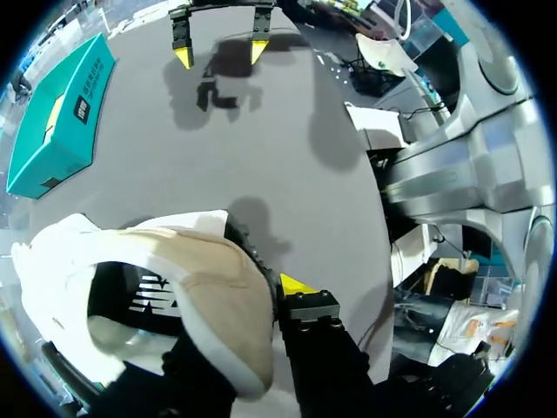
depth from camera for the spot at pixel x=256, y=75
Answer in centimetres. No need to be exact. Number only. 35
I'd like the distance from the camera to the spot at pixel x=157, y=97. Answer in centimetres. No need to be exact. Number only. 29
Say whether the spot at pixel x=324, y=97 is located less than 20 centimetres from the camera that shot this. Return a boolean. false
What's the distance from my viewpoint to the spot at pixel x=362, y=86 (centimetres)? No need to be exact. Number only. 146
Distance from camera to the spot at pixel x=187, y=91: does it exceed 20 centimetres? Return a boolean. true
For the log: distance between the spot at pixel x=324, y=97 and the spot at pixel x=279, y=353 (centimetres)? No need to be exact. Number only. 59
